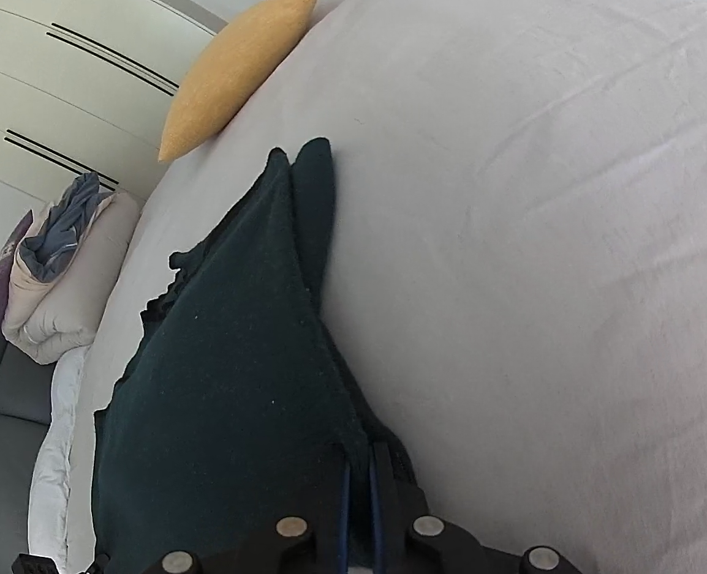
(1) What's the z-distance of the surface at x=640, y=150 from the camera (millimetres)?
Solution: It's 82 millimetres away.
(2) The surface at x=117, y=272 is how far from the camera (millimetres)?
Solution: It's roughly 1205 millimetres from the lens.
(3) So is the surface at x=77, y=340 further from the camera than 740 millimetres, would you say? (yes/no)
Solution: Yes
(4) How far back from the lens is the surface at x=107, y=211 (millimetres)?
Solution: Close to 1220 millimetres.
